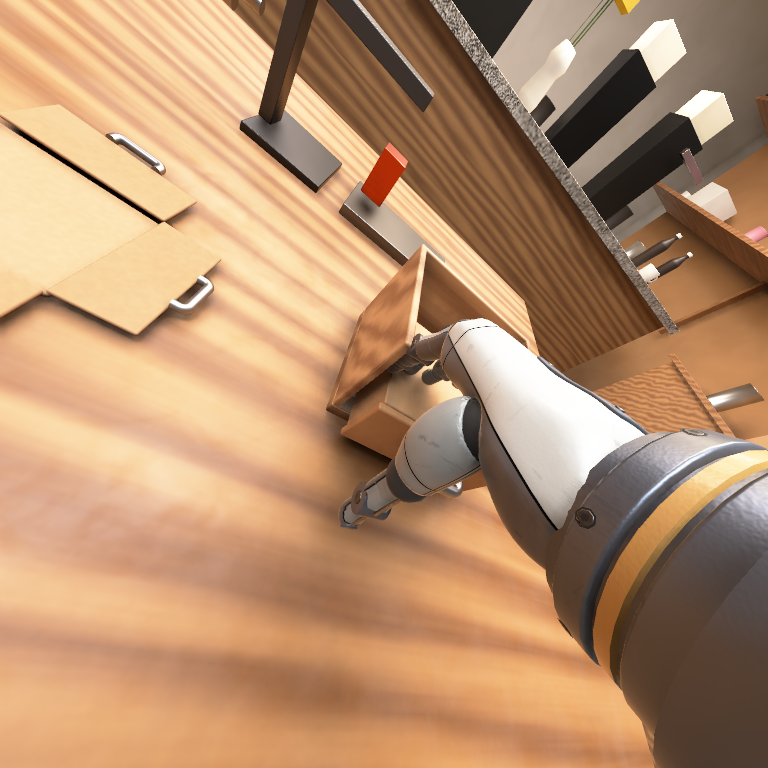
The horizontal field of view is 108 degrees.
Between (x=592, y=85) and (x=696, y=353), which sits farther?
(x=696, y=353)

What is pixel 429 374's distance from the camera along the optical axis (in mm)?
225

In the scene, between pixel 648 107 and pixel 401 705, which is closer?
pixel 401 705

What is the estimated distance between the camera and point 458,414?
0.10 meters

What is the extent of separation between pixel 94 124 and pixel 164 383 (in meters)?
0.27

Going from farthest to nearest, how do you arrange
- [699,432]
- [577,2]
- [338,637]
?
[577,2] → [338,637] → [699,432]

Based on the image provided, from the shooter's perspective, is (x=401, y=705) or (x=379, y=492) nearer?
(x=379, y=492)

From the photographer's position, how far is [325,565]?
8.00 inches

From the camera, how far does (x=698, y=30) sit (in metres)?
2.65

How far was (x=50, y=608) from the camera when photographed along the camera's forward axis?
4.99 inches

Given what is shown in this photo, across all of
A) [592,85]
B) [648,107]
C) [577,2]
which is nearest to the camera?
[592,85]

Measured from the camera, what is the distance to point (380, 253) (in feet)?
1.52

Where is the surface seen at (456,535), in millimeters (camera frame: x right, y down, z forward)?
(77, 160, 291)

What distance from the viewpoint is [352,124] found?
4.624 feet

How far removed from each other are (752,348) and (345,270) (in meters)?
3.19

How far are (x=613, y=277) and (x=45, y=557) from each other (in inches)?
95.96

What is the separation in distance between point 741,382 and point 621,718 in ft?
9.32

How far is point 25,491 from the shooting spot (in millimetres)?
137

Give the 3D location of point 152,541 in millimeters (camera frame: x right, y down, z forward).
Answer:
(-131, 89, 156)

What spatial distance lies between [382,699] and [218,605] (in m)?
0.13

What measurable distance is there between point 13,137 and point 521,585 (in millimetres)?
605

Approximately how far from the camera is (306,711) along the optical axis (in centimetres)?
16.3

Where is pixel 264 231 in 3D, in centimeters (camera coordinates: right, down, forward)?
(-13.9, -17.7, 32.0)
